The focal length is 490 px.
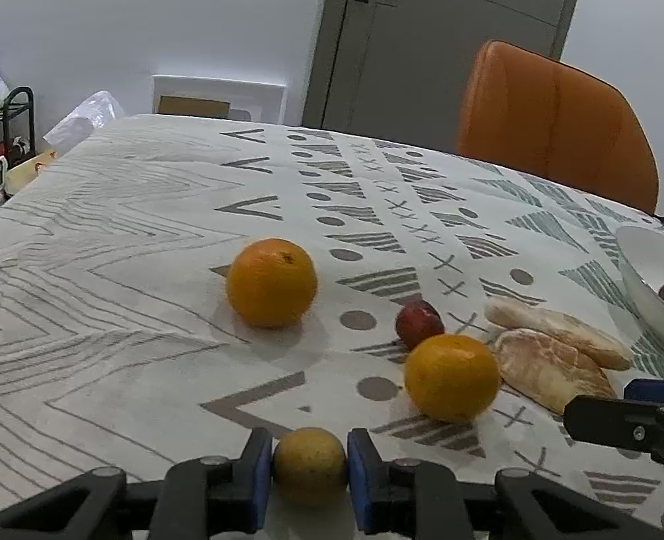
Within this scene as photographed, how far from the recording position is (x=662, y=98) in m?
1.105

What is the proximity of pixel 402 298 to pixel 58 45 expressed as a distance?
1.722 m

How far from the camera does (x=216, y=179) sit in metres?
0.355

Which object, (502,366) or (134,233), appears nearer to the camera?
(502,366)

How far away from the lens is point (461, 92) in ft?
5.470

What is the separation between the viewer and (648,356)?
0.269 metres

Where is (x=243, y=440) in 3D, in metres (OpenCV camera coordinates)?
(-0.032, 0.061, 0.167)

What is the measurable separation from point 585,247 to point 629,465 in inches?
9.78

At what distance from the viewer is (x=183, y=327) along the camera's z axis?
0.690 ft

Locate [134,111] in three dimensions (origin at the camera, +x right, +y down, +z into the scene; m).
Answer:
(-0.688, -0.574, 1.582)

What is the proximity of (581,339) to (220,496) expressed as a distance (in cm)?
20.6

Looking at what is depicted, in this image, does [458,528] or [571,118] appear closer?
[458,528]

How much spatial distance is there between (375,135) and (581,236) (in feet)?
4.576

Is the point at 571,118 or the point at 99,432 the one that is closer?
the point at 99,432

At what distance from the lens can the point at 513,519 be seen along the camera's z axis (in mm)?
77

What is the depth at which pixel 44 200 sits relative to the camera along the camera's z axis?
28.7cm

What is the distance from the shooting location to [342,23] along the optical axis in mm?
1513

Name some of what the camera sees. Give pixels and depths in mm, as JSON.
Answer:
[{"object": "small yellowish fruit", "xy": [309, 464], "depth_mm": 127}, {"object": "cloth", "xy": [52, 292], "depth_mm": 210}, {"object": "red fruit", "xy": [418, 323], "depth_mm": 224}]
